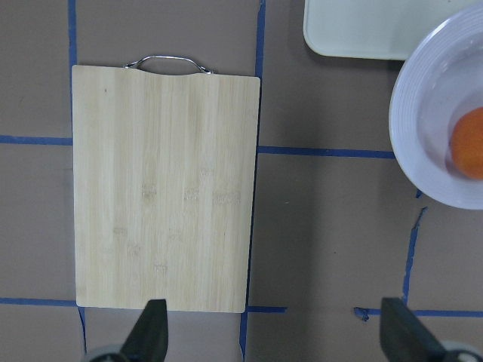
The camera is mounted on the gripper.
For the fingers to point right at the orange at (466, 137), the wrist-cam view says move up.
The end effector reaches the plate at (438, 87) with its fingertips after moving 21.5 cm right, 14.0 cm up and 27.0 cm forward.
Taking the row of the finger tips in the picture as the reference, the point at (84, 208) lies above it.
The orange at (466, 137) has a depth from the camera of 39.8 cm.
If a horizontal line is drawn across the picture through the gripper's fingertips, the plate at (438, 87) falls above it.
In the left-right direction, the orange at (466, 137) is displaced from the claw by 24.0 cm right.
